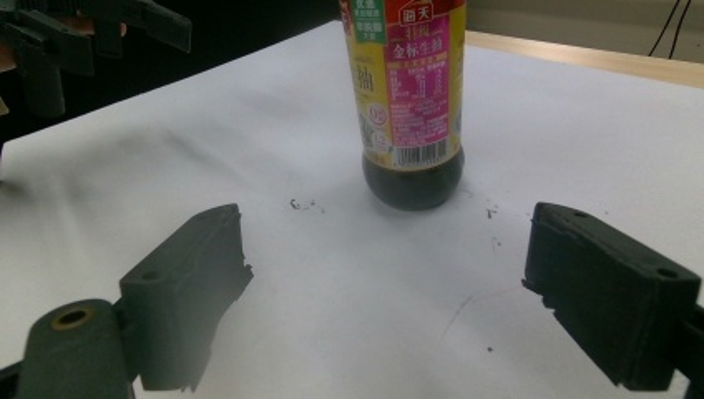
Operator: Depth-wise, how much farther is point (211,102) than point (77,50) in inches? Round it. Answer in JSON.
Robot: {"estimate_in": 10}
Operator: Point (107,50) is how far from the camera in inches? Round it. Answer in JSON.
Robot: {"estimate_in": 11}
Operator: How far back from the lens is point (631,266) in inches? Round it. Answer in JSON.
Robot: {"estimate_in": 3}
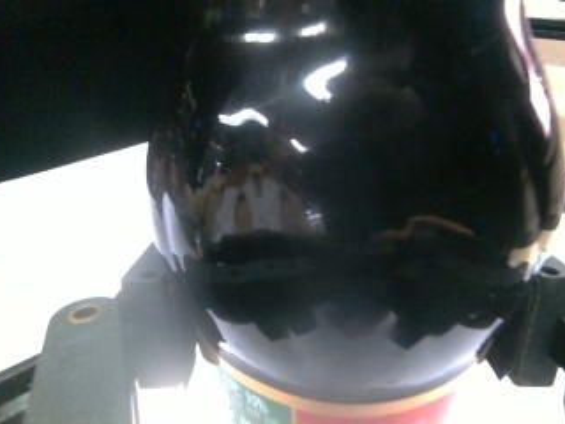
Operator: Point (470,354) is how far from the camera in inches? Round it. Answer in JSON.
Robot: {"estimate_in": 3}
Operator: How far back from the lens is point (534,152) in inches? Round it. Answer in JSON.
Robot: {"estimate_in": 2}
